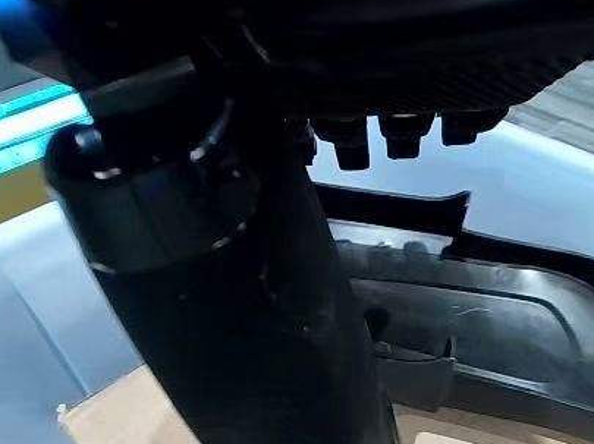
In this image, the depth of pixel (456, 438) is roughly 0.204 meters.
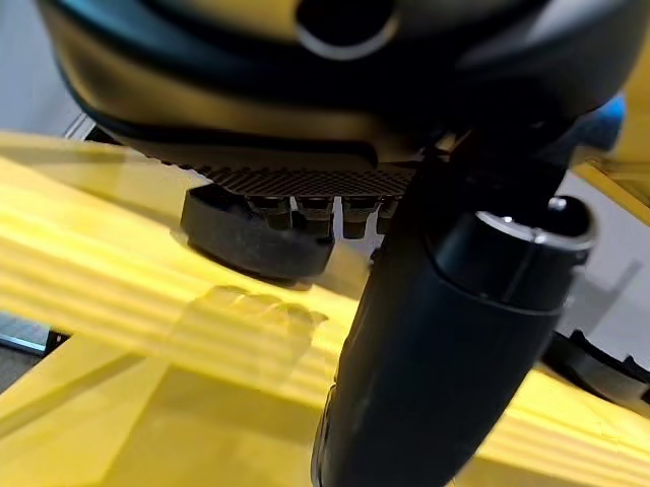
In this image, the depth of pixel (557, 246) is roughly 0.054 meters.
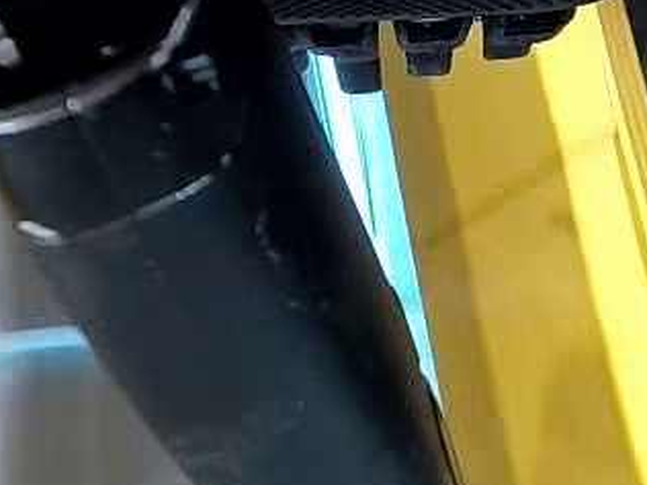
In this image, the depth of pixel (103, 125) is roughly 0.054 meters.
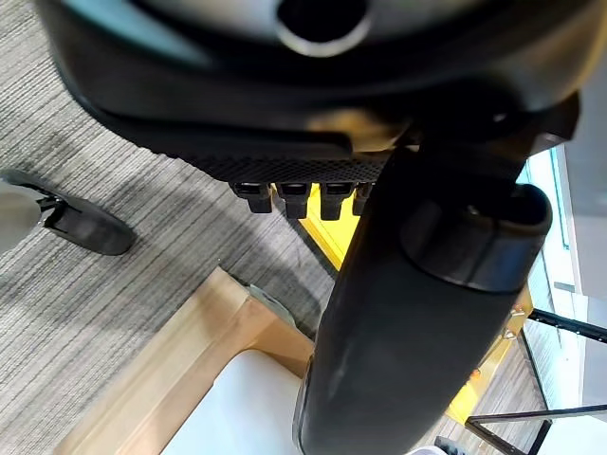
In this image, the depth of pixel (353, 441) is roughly 0.085 meters.
